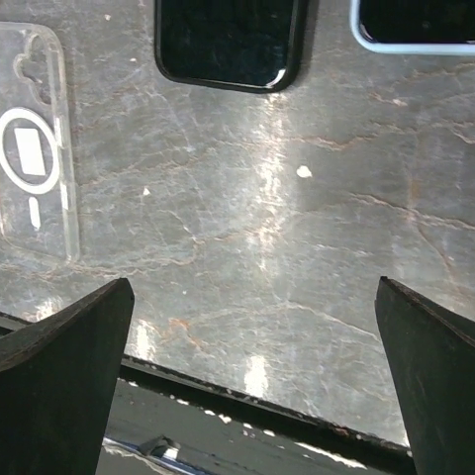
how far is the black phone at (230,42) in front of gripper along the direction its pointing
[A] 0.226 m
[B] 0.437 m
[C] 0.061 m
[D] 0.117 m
D
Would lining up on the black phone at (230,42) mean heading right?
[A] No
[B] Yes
A
